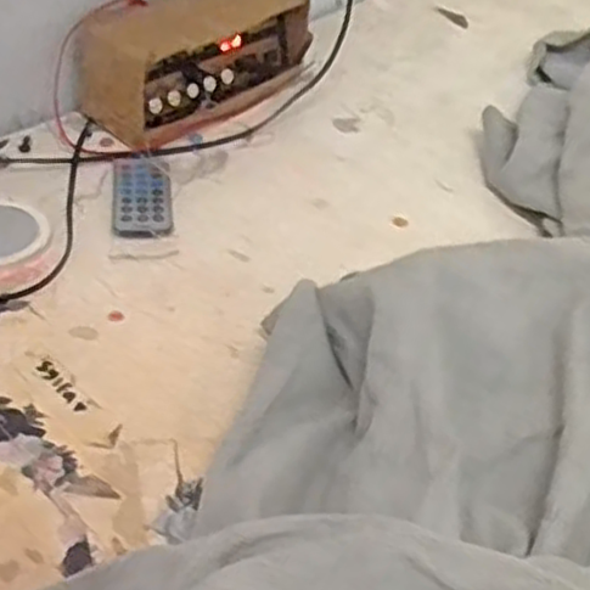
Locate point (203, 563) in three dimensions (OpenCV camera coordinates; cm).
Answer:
(-3.6, 10.6, 32.9)

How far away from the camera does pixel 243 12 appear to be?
26.32 inches

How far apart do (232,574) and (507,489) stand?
174mm

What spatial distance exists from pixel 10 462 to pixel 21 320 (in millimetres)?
107

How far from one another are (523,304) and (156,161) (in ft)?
0.969

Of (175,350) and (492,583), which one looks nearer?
(492,583)

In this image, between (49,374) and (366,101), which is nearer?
(49,374)

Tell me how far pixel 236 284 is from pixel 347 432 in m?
0.148

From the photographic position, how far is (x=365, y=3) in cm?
85.8

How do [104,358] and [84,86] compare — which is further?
[84,86]

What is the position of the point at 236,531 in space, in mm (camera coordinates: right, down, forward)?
(-24, 97, 345)

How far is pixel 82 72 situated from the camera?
66.3cm

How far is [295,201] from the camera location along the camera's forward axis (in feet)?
2.033

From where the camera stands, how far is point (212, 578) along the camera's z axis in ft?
1.048

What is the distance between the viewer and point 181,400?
0.480 metres

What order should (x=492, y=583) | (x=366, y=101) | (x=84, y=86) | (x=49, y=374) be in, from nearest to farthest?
(x=492, y=583)
(x=49, y=374)
(x=84, y=86)
(x=366, y=101)

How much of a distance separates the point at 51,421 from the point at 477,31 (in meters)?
0.571

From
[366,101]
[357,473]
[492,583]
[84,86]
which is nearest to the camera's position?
[492,583]

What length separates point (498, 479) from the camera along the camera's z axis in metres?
0.437

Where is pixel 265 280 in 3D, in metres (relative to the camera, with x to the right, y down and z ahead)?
(-0.020, -0.009, 0.565)

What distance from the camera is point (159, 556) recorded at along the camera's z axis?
34.4cm

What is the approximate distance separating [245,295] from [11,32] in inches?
10.35

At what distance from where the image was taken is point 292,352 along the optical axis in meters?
0.456
